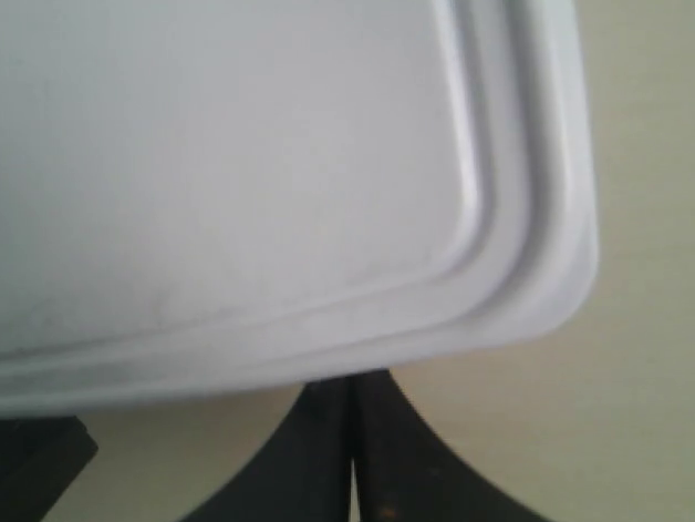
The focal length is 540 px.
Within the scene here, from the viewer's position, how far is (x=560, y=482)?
157 mm

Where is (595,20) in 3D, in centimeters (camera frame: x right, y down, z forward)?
(5.9, -5.7, 12.8)

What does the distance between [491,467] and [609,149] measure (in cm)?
9.6

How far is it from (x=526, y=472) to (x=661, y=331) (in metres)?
0.06

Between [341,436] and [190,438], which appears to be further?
[190,438]

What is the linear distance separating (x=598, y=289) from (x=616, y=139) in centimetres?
3.8

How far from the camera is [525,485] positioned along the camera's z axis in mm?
162

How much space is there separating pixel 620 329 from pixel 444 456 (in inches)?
3.39

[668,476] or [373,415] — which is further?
[668,476]

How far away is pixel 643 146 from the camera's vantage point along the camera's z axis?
0.13 metres

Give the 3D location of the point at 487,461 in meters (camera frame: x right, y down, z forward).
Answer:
(0.041, 0.059, 0.165)

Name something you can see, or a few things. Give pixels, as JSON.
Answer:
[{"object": "container", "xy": [235, 162]}]

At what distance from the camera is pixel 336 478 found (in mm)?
73

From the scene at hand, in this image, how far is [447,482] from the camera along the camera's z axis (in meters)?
0.07

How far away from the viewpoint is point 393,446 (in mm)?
81

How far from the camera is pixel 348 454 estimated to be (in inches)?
3.82

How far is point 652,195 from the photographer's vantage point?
0.435 feet

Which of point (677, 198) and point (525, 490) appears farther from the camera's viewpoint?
point (525, 490)
